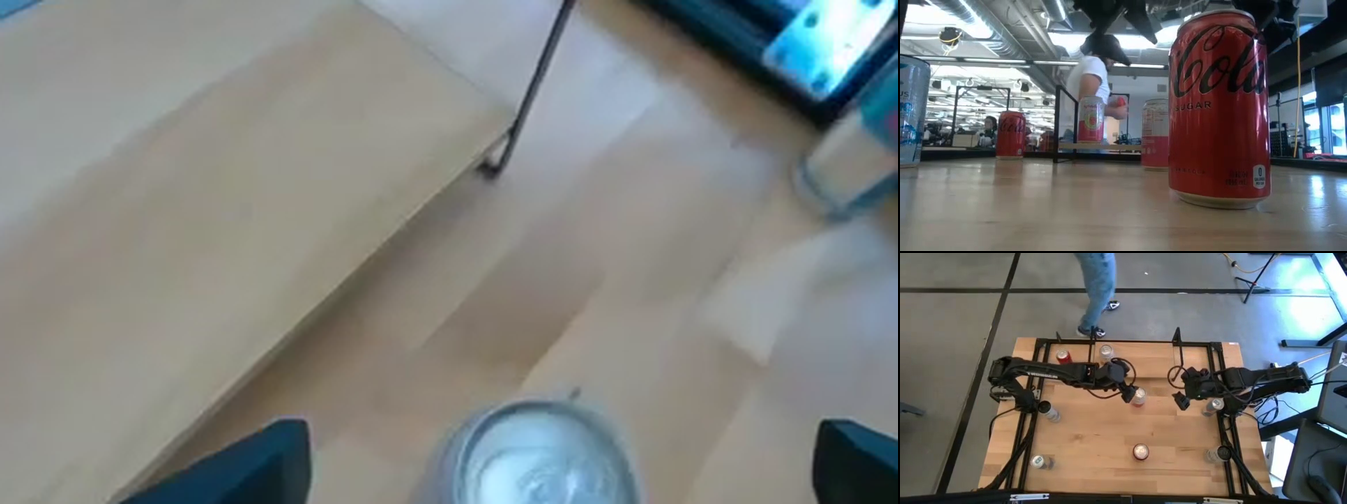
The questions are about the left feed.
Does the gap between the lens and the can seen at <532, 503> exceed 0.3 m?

no

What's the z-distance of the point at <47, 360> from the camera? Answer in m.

0.270 m

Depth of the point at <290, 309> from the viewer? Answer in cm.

29.9 cm

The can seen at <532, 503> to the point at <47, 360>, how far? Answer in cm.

18.5 cm

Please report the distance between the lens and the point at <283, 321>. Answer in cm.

29.5 cm

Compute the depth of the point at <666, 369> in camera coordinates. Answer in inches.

14.5 in

